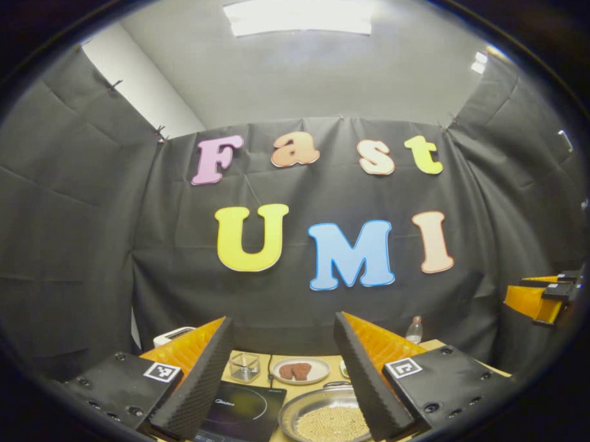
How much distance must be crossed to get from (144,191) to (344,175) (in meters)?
1.189

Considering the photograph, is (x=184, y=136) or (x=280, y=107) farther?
(x=280, y=107)

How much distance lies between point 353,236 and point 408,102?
2.336m

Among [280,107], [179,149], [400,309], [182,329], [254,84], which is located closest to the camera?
[182,329]

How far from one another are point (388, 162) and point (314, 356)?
3.754ft

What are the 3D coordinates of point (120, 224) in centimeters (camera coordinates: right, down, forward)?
(-92.7, 1.4, 81.4)

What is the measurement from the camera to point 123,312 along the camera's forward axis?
667 mm

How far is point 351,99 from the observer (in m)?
2.092

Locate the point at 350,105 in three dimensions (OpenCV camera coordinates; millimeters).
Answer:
(734, -1665, 2179)

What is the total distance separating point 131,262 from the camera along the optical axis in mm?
840

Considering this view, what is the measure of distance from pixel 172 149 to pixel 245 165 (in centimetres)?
63.6

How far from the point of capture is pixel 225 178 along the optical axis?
1.052 m

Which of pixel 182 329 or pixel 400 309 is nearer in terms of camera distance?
pixel 182 329

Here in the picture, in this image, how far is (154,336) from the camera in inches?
30.38

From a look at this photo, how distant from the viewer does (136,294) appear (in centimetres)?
81.3

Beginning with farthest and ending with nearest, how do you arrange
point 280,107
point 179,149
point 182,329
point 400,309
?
point 280,107 > point 179,149 > point 400,309 > point 182,329

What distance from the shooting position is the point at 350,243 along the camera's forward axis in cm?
88.2

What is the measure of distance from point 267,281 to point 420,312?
0.725 m

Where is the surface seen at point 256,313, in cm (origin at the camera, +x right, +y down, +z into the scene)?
(-16.4, 45.8, 80.7)

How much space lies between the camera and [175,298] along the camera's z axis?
0.844 m

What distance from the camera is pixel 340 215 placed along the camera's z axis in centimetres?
93.0

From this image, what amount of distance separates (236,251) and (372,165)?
2.736ft

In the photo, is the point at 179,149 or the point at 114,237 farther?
the point at 179,149
